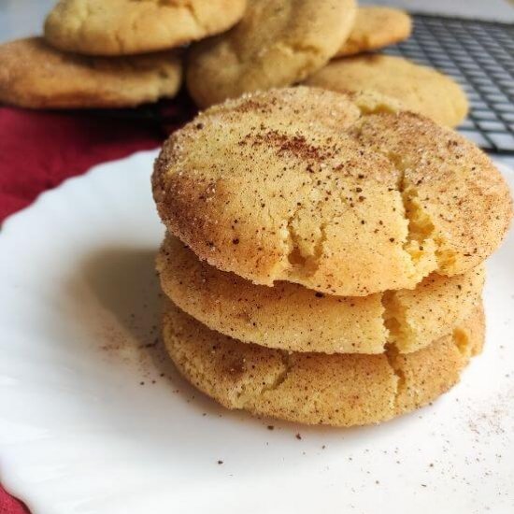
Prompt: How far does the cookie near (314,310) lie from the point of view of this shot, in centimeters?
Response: 22.3 centimeters

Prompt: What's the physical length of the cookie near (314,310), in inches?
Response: 2.8 inches

